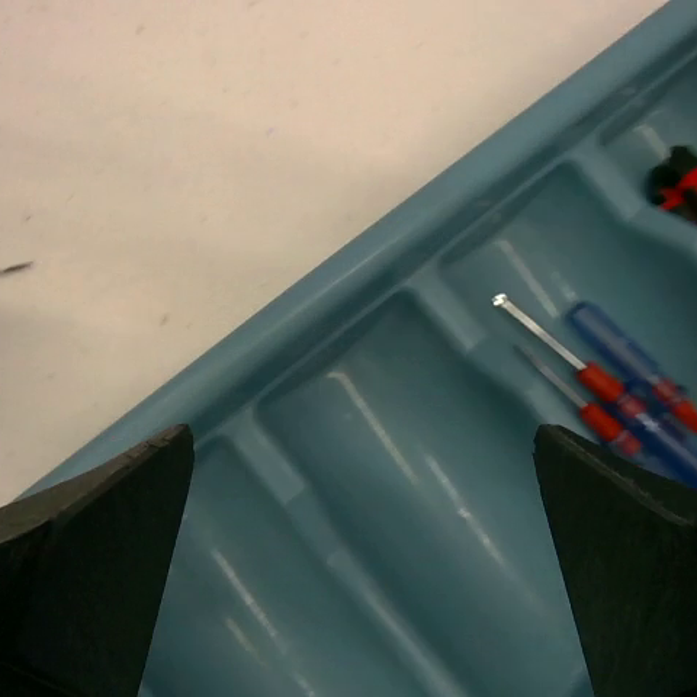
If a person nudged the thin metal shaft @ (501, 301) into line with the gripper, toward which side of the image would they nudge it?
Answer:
left
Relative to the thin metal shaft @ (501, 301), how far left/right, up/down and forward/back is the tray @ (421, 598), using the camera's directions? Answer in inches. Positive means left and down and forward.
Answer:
+1.9, +6.6, -0.9
